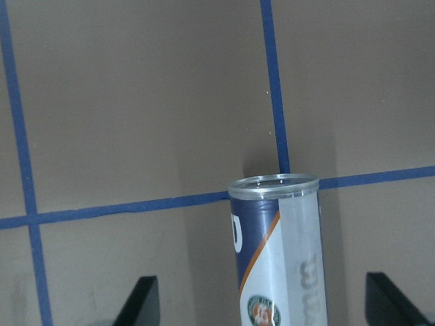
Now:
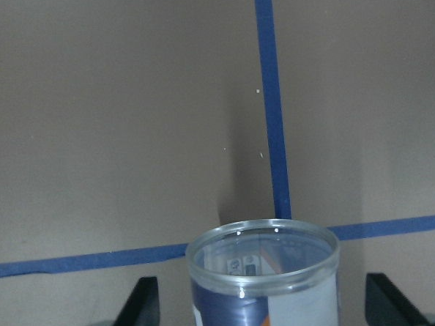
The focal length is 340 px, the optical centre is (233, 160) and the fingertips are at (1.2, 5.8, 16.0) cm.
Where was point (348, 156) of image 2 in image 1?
[325, 134]
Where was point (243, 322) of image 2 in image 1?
[264, 214]
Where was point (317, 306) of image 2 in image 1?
[306, 207]
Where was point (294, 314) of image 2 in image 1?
[293, 209]
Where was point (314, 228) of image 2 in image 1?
[304, 176]
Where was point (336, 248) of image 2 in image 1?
[317, 178]
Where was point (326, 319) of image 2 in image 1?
[312, 215]
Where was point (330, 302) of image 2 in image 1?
[314, 207]
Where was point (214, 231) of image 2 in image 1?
[241, 181]
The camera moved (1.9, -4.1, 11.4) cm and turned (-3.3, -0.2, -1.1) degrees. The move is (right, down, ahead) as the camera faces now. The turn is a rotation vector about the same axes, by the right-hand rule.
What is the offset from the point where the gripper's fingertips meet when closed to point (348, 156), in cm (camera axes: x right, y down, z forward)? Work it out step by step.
Same point in image 1: (325, 134)
Lens distortion: small
Without the rotation = (325, 134) rotated by (3.3, 0.2, 1.1) degrees = (328, 116)
Shift in y = 116 - 156 = -40 px
Pixels from centre = 116 - 160 = -44 px
Depth = (focal length * move down - pixels from centre * move ahead) / shift = (340 * (-4.1) - (-44) * 11.4) / (-40) = (-1394 - (-501.6)) / (-40) = -892.4 / (-40) = 22.3 cm
Right of the camera = (x - centre x) * depth / focal length = (348 - 233) * 22.3 / 340 = 7.5 cm
Down from the camera = (y - centre y) * depth / focal length = (156 - 160) * 22.3 / 340 = -0.3 cm
From the fingertips = (right, down, depth) - fingertips = (7.5, -0.3, 22.3) - (1.2, 5.8, 16.0) = (6.3, -6.1, 6.3) cm
Between the fingers? no
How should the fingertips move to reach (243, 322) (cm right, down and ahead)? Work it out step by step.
Same point in image 1: (264, 214)
Lens distortion: small
Without the rotation = (264, 214) rotated by (3.3, 0.2, 1.1) degrees = (264, 195)
Shift in y = 195 - 322 = -127 px
Pixels from centre = 195 - 160 = 35 px
Depth = (focal length * move down - pixels from centre * move ahead) / shift = (340 * (-4.1) - 35 * 11.4) / (-127) = (-1394 - 399) / (-127) = -1793 / (-127) = 14.1 cm
Right of the camera = (x - centre x) * depth / focal length = (243 - 233) * 14.1 / 340 = 0.4 cm
Down from the camera = (y - centre y) * depth / focal length = (322 - 160) * 14.1 / 340 = 6.7 cm
From the fingertips = (right, down, depth) - fingertips = (0.4, 6.7, 14.1) - (1.2, 5.8, 16.0) = (-0.8, 0.9, -1.9) cm
Between the fingers? yes
